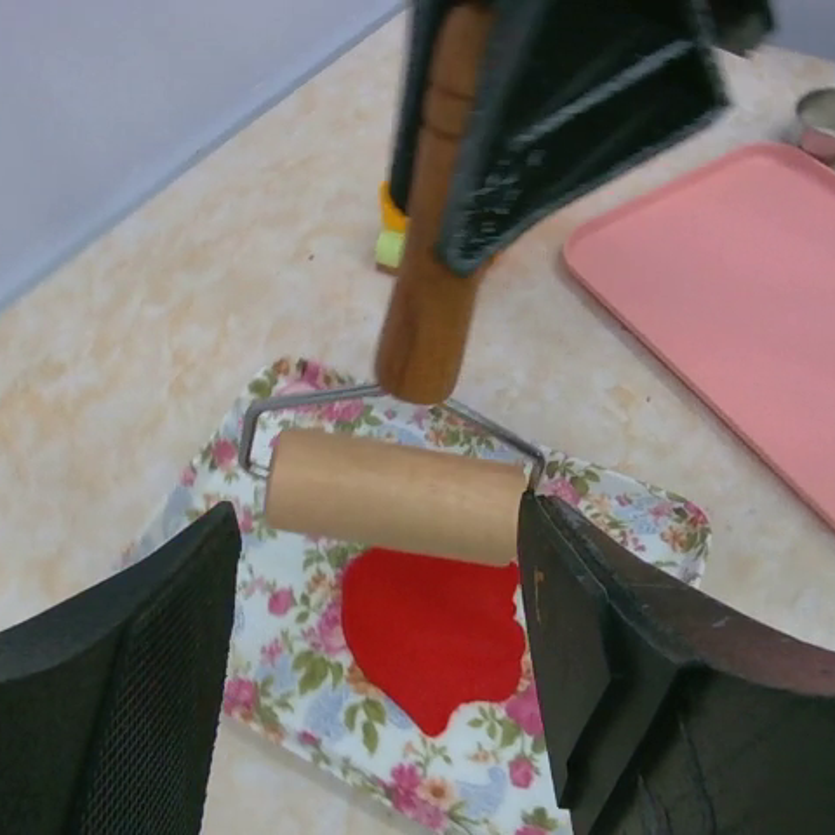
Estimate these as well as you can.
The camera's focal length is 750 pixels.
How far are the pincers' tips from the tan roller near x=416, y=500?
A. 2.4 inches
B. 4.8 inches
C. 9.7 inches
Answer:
B
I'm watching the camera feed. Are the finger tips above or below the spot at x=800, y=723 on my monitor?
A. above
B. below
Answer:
A
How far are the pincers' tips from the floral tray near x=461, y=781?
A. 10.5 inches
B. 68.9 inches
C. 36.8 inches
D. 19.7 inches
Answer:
A
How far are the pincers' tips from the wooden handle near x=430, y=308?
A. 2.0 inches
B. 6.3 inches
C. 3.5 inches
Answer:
C
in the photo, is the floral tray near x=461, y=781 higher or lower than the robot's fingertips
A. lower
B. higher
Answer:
A
